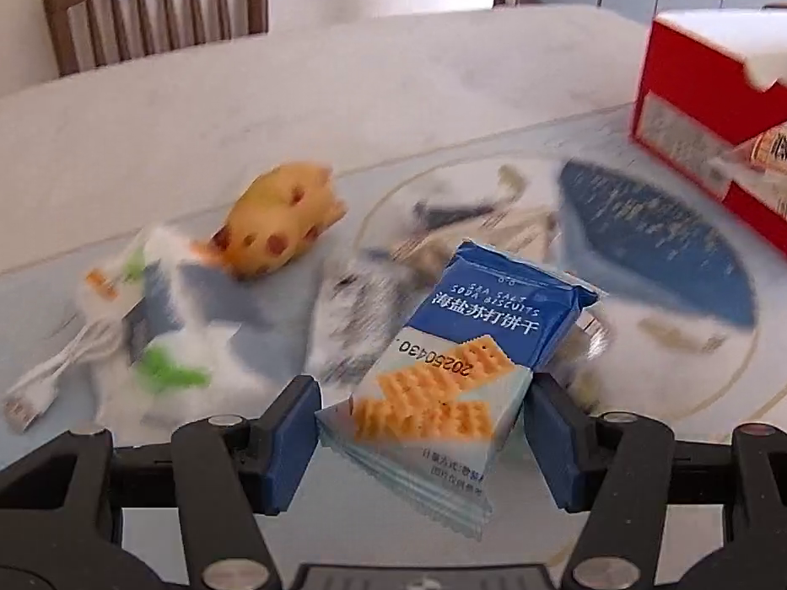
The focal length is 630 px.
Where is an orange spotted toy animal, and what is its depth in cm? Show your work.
Position in the image: (281, 215)
Opposite edges: (254, 180), (302, 253)
Size in the image = √((302 − 254)² + (253 − 180)²) = 87 px
Real size ≈ 4.8 cm
Depth = focal length × real size ÷ size in the image = 630 × 4.8 ÷ 87 = 34.8 cm
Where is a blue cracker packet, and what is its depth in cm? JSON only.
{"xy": [430, 413], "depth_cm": 14.0}
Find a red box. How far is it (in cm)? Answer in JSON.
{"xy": [721, 78], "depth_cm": 39.8}
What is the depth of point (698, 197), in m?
0.436
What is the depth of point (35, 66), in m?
1.047
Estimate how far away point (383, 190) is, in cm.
42.3
